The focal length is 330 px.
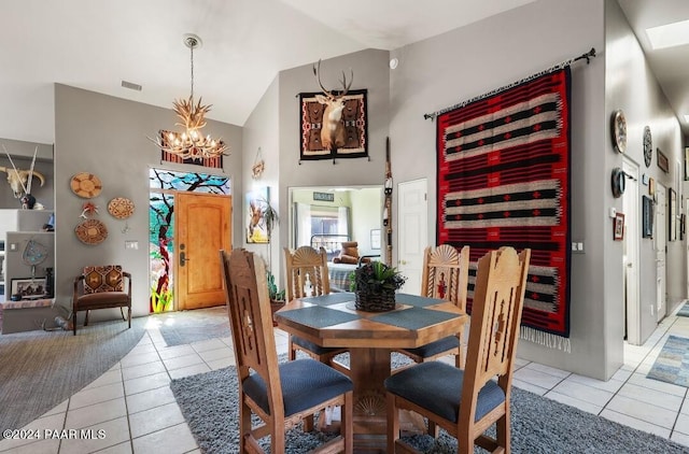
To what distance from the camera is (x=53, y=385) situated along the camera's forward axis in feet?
9.09

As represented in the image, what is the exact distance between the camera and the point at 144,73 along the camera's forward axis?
15.1ft

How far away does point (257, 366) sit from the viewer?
1.49 m

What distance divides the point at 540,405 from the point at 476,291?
65.4 inches

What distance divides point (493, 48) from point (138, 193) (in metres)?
5.28

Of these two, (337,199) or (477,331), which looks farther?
(337,199)

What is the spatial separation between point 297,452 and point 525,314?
96.0 inches

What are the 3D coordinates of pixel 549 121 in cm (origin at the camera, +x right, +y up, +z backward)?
(184, 95, -297)

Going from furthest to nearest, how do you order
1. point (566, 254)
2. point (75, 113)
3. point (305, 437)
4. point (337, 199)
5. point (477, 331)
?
point (337, 199), point (75, 113), point (566, 254), point (305, 437), point (477, 331)

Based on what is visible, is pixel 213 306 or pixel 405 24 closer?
pixel 405 24

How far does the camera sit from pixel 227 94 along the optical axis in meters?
5.35

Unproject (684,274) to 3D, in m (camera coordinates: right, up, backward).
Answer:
(6.29, -0.89, -6.14)

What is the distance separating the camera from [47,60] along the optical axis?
4.15 m

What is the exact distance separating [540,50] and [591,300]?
2.36 metres

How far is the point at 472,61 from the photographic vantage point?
375 cm

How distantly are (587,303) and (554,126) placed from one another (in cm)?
158

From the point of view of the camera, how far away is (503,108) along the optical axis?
11.0 feet

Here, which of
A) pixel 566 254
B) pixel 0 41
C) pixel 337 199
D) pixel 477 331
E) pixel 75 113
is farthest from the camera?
pixel 337 199

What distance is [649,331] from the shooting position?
159 inches

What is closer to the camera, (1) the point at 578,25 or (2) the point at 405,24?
(1) the point at 578,25

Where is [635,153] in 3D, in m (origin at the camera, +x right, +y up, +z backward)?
(3.08, 0.78, -3.51)

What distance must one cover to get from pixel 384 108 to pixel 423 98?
0.67 metres

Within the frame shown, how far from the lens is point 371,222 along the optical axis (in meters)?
9.53
